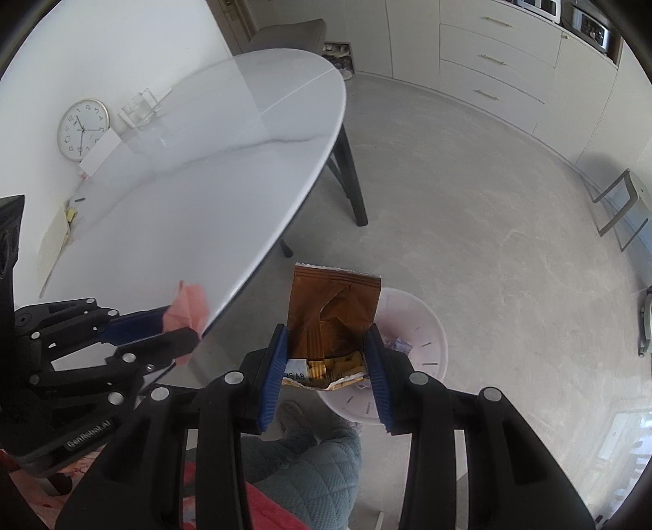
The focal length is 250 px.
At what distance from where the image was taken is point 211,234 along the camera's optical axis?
0.304 metres

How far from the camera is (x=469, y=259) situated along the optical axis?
3.159 ft

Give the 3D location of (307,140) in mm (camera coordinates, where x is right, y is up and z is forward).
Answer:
(-26, 189, 339)

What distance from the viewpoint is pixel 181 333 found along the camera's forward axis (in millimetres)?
133

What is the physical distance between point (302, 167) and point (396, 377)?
29.9cm

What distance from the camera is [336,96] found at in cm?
38.1

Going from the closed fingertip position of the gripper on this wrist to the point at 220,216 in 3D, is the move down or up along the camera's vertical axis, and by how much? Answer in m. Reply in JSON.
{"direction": "up", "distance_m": 0.106}

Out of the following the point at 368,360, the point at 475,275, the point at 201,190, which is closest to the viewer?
the point at 368,360

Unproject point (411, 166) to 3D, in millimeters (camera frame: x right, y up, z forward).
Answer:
(461, 545, 1213)

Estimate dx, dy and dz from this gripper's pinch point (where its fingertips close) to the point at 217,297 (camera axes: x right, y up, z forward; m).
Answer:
(-0.123, 0.004, 0.136)

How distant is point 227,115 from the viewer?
0.436 meters

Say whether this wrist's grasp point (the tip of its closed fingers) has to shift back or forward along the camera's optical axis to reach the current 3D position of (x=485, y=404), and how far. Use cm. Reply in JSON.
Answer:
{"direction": "back", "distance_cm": 7.1}

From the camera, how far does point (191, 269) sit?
0.948 ft

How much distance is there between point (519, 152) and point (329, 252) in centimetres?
140.8

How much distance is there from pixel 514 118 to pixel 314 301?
1955 mm

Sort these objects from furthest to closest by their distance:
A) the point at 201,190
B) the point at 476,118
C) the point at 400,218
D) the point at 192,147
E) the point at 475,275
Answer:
1. the point at 476,118
2. the point at 400,218
3. the point at 475,275
4. the point at 192,147
5. the point at 201,190

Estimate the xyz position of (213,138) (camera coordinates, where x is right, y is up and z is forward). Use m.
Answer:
(-0.217, 0.253, 0.407)

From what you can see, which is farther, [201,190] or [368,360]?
[201,190]

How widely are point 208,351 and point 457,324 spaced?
1.082 metres

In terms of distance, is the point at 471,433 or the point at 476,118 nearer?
the point at 471,433

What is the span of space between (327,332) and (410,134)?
155.6cm

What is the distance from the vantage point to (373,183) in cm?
121.1

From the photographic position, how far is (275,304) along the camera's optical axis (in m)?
1.062

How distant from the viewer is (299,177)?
309mm

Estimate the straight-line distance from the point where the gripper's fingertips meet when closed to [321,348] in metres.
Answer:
0.015

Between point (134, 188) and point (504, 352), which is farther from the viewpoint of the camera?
point (504, 352)

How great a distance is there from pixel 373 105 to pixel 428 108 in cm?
39.5
